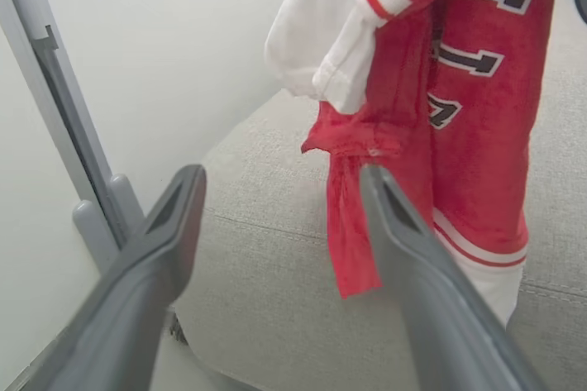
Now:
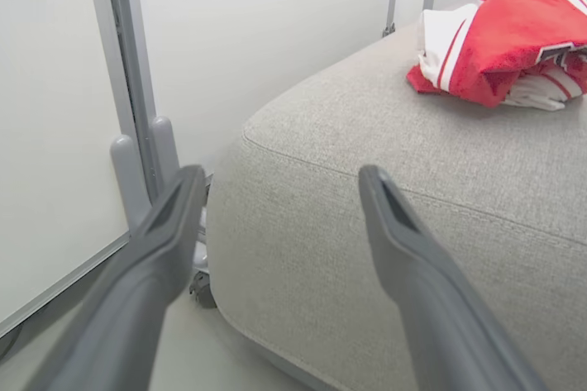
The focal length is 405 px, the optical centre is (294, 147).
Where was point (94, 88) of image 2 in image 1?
[45, 165]
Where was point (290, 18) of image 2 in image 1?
[229, 50]
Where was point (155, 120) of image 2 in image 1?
[112, 178]
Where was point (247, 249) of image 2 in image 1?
[199, 299]
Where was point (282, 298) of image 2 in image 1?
[236, 338]
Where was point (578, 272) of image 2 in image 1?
hidden
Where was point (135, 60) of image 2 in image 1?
[80, 129]
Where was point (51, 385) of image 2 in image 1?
on the gripper
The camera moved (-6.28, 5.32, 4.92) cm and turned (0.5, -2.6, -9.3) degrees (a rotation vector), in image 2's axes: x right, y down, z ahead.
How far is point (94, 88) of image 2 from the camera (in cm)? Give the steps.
Match in image 1: (45, 165)
Lens distortion: small
Without the rotation = (45, 165) rotated by (-0.5, 2.6, 9.3) degrees = (70, 130)
Disparity in y = 130 − 88 = 42 px
Pixels from centre = 130 − 147 = -17 px
Depth = (focal length × move down − pixels from centre × move ahead) / disparity = (405 × 5.32 − (-17) × 4.92) / 42 = (2154.6 − (-83.64)) / 42 = 2238.24 / 42 = 53.3 cm
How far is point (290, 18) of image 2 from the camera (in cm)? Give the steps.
Match in image 1: (229, 50)
Lens distortion: small
Without the rotation = (229, 50) rotated by (-0.5, 2.6, 9.3) degrees = (264, 47)
Disparity in y = 47 − 18 = 29 px
Pixels from centre = 47 − 147 = -100 px
Depth = (focal length × move down − pixels from centre × move ahead) / disparity = (405 × 5.32 − (-100) × 4.92) / 29 = (2154.6 − (-492)) / 29 = 2646.6 / 29 = 91.3 cm
